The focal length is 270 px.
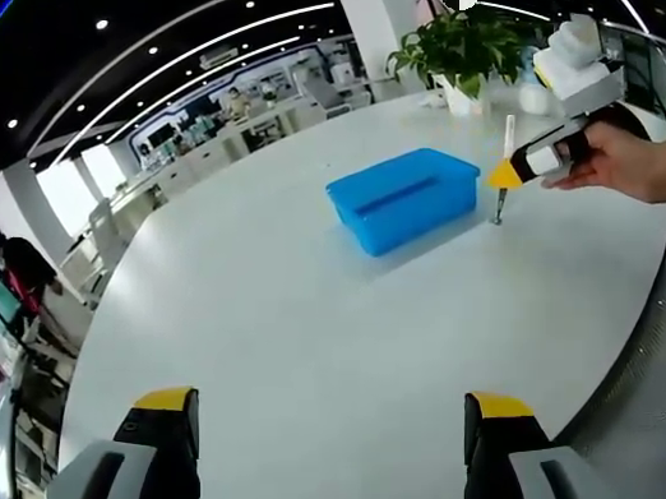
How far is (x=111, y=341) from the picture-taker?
348mm

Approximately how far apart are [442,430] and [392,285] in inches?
5.78

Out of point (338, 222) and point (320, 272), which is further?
point (338, 222)

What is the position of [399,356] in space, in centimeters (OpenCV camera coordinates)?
(5.3, 8.5, 19.8)

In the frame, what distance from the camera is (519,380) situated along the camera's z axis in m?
0.143

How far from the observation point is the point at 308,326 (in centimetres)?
25.4

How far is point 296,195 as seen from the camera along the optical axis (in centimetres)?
50.0

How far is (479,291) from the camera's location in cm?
21.7

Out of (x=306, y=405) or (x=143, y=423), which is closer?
(x=143, y=423)

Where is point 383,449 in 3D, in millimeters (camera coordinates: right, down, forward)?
(34, 135, 144)

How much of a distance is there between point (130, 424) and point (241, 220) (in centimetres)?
47.2

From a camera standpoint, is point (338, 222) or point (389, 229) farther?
point (338, 222)

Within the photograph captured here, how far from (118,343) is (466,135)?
2.617ft

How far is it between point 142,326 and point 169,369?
0.147 meters

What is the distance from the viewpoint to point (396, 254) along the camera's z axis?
290mm

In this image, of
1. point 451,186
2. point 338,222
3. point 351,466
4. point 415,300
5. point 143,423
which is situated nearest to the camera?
point 143,423

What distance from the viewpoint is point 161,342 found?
0.992ft

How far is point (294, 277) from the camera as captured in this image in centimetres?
31.7

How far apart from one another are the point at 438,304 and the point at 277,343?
0.156 metres

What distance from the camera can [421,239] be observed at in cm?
29.7

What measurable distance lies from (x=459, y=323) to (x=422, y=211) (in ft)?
0.426

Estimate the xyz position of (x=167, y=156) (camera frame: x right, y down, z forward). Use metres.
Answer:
(-2.549, -1.478, 3.443)

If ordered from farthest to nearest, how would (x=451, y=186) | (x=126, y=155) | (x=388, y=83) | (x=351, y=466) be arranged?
1. (x=126, y=155)
2. (x=388, y=83)
3. (x=451, y=186)
4. (x=351, y=466)
